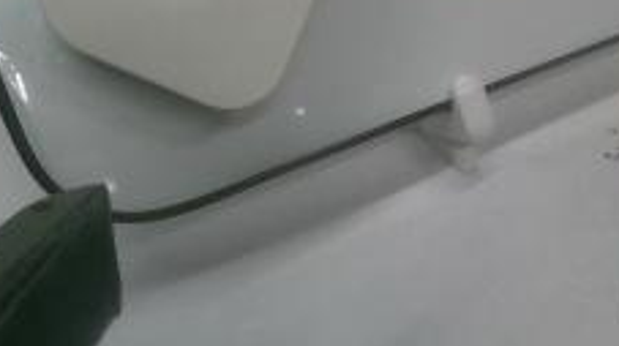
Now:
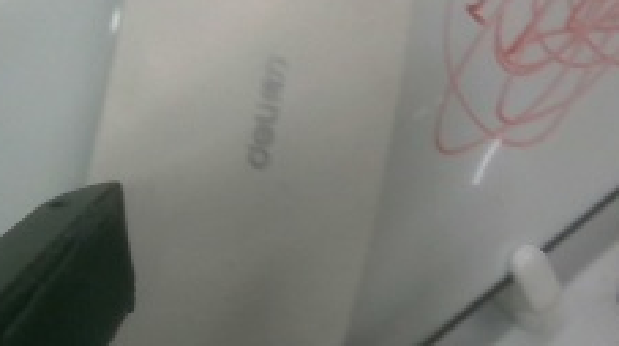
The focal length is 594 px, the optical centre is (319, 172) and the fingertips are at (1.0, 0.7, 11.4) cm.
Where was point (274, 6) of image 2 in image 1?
out of view
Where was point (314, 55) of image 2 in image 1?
out of view
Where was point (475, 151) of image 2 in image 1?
out of view
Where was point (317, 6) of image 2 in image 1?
out of view
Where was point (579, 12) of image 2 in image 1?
out of view
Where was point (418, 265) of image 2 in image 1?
[367, 60]
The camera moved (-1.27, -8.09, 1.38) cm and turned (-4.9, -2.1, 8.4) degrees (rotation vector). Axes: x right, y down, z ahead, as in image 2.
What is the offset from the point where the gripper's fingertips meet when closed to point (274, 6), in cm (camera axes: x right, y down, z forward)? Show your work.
In image 1: out of view, so can't triangulate
Depth by eye ≈ 13.9 cm
Right of the camera = (x - centre x) * depth / focal length = (274 - 319) * 13.9 / 594 = -1.1 cm
Down from the camera = (y - centre y) * depth / focal length = (6 - 172) * 13.9 / 594 = -3.9 cm
From the fingertips = (right, down, depth) - fingertips = (-1.1, -3.9, 13.9) - (1.0, 0.7, 11.4) = (-2.1, -4.6, 2.5) cm
Between the fingers? no
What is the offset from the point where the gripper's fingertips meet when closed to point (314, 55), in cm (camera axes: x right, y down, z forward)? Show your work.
In image 1: out of view, so can't triangulate
Depth by eye ≈ 14.3 cm
Right of the camera = (x - centre x) * depth / focal length = (314 - 319) * 14.3 / 594 = -0.1 cm
Down from the camera = (y - centre y) * depth / focal length = (55 - 172) * 14.3 / 594 = -2.8 cm
From the fingertips = (right, down, depth) - fingertips = (-0.1, -2.8, 14.3) - (1.0, 0.7, 11.4) = (-1.1, -3.5, 2.9) cm
Between the fingers? no
